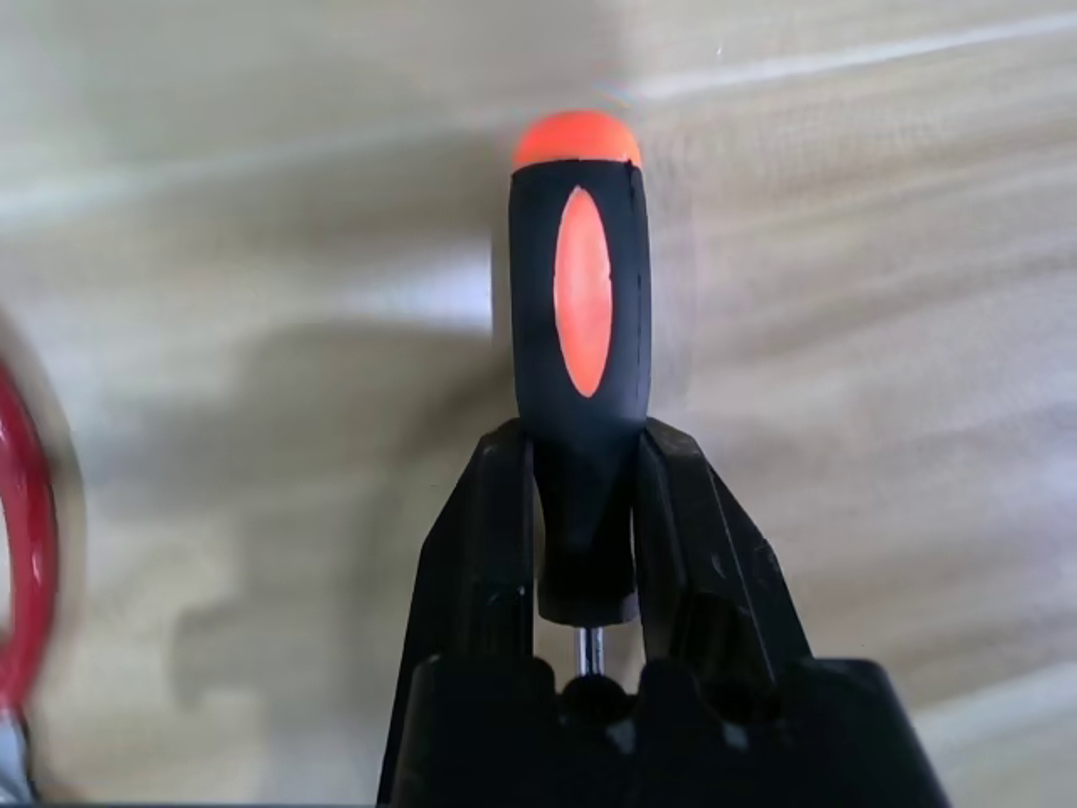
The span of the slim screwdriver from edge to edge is 2cm.
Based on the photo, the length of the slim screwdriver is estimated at 8cm.
